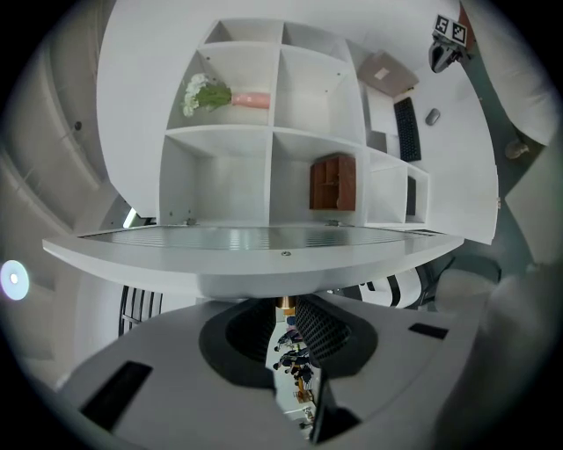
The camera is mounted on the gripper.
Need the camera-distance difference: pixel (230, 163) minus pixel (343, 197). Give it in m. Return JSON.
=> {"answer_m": 0.104}
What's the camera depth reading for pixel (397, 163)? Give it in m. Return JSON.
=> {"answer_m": 0.432}
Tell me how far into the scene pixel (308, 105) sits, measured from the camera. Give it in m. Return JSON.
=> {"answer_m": 0.537}
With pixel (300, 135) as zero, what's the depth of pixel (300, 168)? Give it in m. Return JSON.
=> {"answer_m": 0.233}
